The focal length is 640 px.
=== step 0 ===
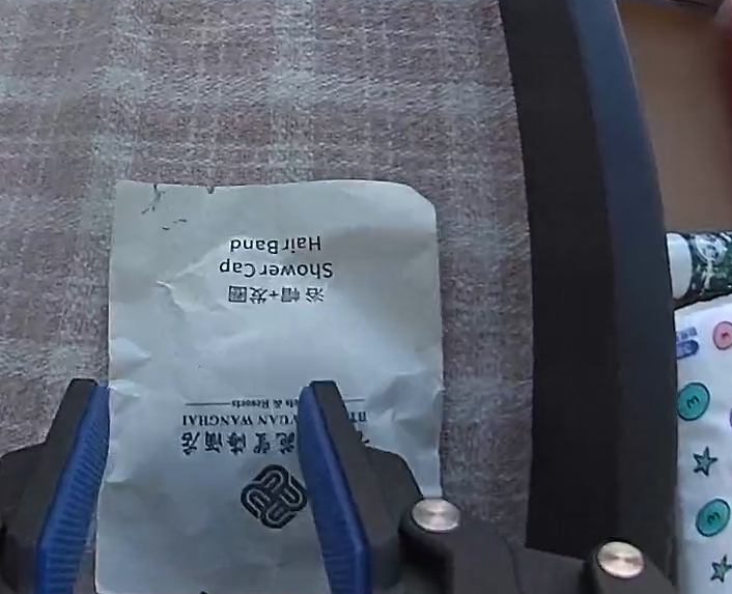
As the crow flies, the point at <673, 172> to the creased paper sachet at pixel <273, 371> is 12.1 centimeters.
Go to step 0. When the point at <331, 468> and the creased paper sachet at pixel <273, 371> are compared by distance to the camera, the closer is the point at <331, 468>.
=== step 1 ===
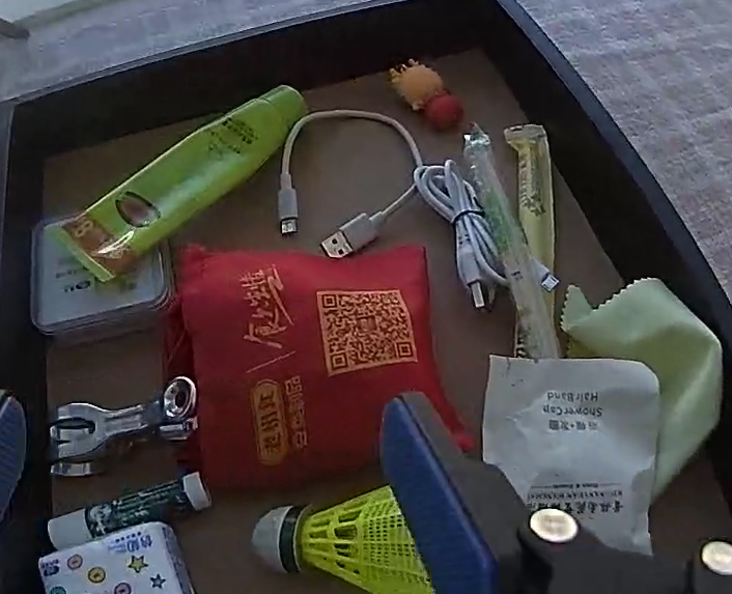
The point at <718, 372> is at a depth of 23.8 centimeters.
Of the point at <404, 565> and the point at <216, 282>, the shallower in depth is the point at <404, 565>.
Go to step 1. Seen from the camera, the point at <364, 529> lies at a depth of 21.0 centimeters.
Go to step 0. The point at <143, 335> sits 14.2 centimeters from the camera.
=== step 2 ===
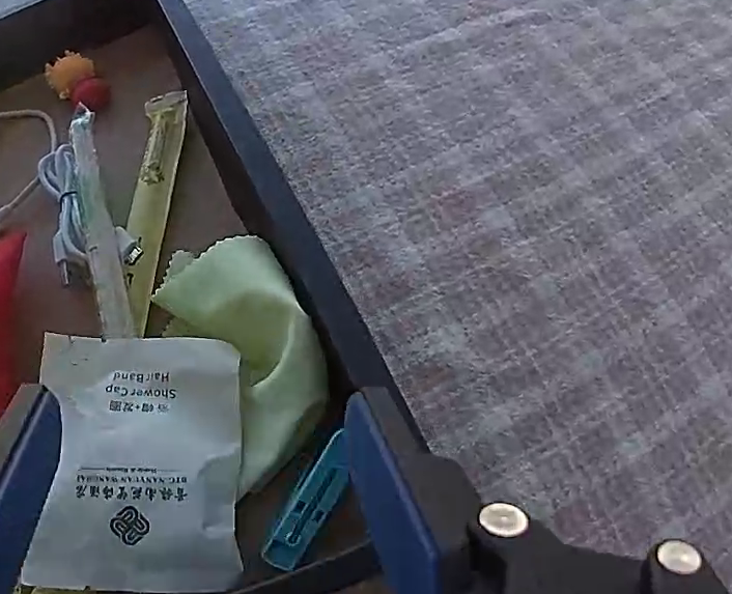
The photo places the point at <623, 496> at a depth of 22.8 centimeters.
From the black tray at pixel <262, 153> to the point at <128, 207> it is 8.7 centimeters.
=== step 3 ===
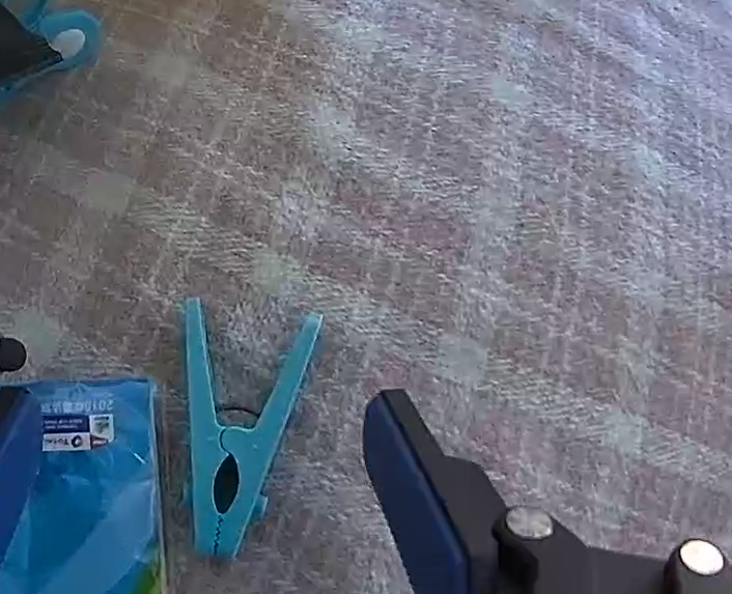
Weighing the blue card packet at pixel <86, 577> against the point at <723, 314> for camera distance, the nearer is the blue card packet at pixel <86, 577>.
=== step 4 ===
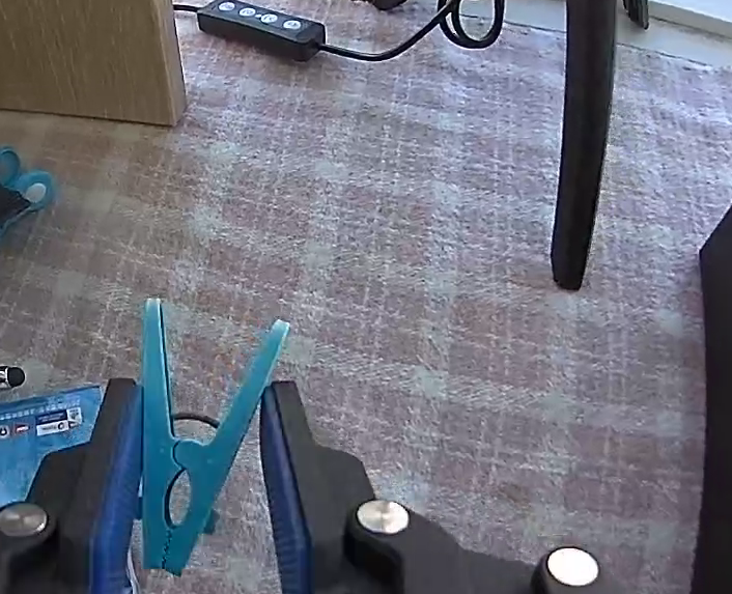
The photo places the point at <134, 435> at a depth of 10.0 centimeters.
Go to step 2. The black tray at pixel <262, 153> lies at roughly 24.6 centimeters from the camera.
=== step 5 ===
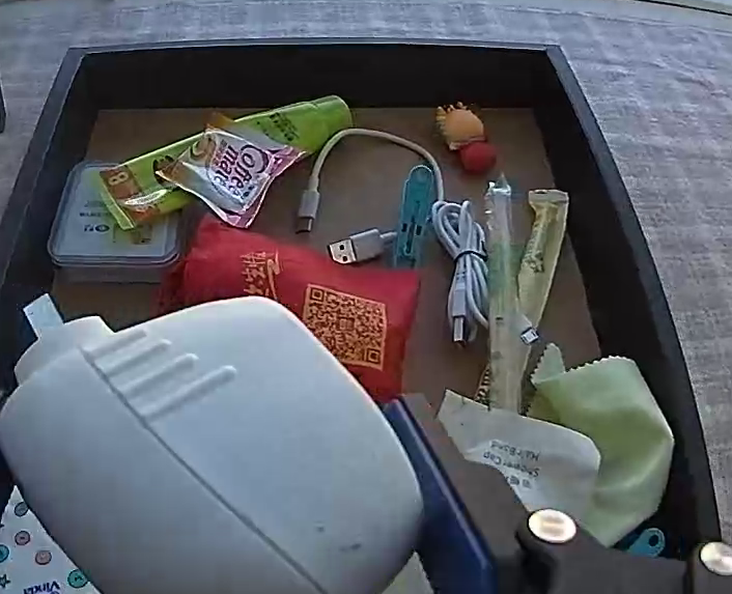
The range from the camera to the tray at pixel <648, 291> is 28.3 centimeters.
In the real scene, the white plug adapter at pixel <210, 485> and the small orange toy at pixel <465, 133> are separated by 32.8 centimeters, point to point.
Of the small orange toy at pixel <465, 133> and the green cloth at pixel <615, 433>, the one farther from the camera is the small orange toy.
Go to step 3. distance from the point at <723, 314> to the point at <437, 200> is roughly 9.4 centimeters
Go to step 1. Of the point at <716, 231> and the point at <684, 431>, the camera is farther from the point at <716, 231>.
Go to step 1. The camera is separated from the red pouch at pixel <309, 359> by 23.9 centimeters.
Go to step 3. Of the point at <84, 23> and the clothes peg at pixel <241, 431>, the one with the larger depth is the point at <84, 23>.
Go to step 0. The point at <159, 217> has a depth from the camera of 15.2 centimeters.
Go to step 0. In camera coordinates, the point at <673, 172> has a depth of 16.4 centimeters.
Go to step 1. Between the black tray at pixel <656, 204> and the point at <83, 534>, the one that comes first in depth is the point at <83, 534>.
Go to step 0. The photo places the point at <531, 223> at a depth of 15.9 centimeters.
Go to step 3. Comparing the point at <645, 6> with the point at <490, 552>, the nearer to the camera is the point at <490, 552>.
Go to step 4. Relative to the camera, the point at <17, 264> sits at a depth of 23.6 centimeters.
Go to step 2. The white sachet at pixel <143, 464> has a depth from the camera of 20.6 centimeters.
